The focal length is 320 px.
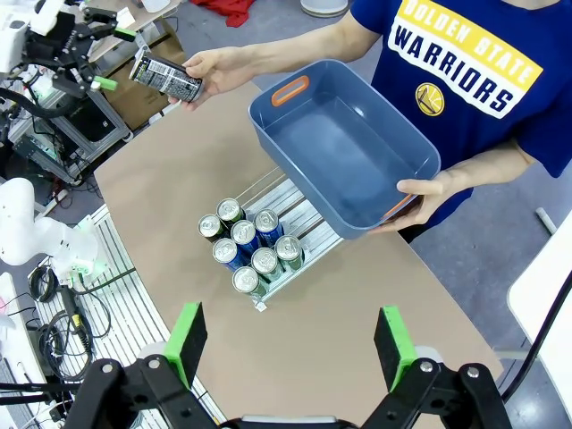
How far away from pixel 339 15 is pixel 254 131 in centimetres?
199.3

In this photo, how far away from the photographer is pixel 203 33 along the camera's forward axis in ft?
7.59

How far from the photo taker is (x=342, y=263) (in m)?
0.75

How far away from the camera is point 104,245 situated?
99.5 cm

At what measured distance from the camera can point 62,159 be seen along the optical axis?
185.6 cm

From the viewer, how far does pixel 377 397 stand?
636 mm

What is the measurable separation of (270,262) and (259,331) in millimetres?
202

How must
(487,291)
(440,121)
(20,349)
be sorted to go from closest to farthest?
(440,121) < (20,349) < (487,291)

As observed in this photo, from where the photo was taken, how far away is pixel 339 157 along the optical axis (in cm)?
56.3

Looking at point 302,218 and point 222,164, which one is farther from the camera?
point 222,164

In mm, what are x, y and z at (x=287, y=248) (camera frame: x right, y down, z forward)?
(4, 53, 630)

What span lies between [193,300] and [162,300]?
0.293ft

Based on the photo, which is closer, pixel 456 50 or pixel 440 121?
pixel 456 50

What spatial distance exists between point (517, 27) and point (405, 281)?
1.924ft

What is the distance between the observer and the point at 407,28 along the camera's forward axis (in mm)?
464

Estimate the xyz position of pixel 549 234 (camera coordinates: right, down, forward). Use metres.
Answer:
(1.657, 0.081, 1.533)

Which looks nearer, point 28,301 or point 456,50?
point 456,50

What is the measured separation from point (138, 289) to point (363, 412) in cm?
73.6

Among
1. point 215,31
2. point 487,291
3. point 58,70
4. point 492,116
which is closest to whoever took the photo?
point 58,70

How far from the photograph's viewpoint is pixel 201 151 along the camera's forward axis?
35.52 inches

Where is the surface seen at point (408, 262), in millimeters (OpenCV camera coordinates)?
(297, 98, 731)

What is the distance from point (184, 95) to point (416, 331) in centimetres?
68.7

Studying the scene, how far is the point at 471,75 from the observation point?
0.43 metres
